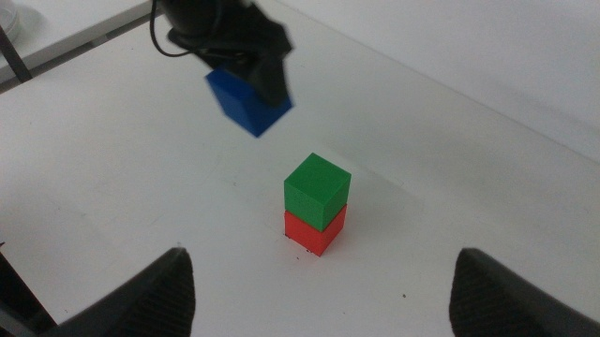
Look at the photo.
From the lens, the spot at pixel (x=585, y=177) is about 57 cm away.
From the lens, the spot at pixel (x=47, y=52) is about 72 cm away.
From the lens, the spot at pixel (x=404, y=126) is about 62 cm away.
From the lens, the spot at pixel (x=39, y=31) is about 74 cm away.
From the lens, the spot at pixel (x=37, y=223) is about 50 cm away.
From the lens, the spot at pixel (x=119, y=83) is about 66 cm away.
